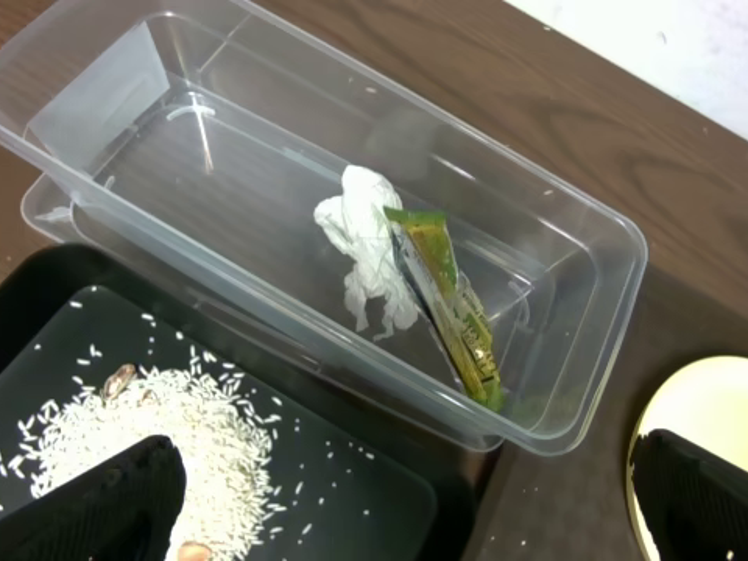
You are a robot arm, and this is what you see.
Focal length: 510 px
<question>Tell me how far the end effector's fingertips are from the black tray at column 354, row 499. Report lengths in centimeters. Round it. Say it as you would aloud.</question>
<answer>twenty-two centimetres</answer>
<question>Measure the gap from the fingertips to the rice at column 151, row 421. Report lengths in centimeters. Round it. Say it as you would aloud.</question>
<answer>twenty-four centimetres</answer>
